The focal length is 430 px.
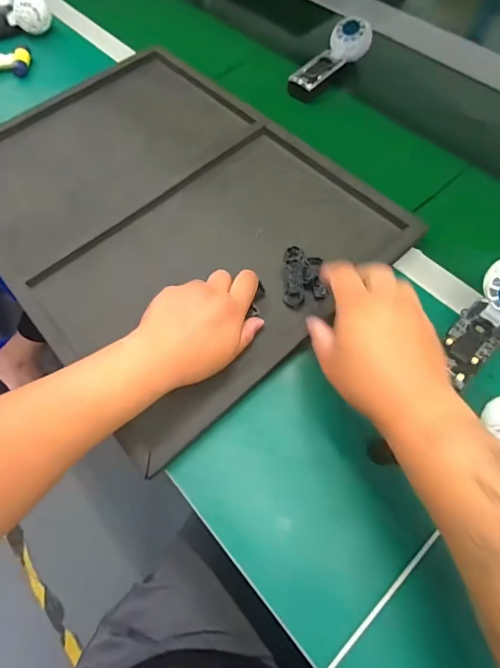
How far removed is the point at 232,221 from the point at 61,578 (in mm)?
1015

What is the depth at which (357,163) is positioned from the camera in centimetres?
63.6

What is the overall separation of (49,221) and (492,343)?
54.0cm

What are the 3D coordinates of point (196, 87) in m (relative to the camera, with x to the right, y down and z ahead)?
(-0.087, -0.402, 0.655)

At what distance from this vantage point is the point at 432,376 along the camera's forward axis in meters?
0.334

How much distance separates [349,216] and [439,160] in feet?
0.673

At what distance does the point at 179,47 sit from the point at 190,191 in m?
0.848

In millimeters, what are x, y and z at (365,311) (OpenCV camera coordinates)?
(95, -22, 369)

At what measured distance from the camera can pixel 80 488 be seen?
113.7 cm

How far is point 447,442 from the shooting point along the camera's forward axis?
1.013ft

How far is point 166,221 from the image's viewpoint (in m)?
0.550

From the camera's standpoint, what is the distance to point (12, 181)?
1.790 feet

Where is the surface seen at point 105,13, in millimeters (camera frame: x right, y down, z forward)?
(-386, -860, 1036)

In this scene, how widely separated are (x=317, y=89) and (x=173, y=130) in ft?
0.796

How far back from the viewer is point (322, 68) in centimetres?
65.9

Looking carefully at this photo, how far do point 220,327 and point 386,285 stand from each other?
15.6cm

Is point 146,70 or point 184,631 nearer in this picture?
point 184,631

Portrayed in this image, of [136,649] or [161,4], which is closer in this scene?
[136,649]

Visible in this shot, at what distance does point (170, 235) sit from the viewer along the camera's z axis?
0.547m

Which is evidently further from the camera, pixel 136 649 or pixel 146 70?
pixel 146 70

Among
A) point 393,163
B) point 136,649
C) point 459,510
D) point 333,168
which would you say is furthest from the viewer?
point 393,163

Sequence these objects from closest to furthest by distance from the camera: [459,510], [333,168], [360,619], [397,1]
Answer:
[459,510], [360,619], [333,168], [397,1]

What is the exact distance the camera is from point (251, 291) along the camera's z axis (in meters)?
0.451
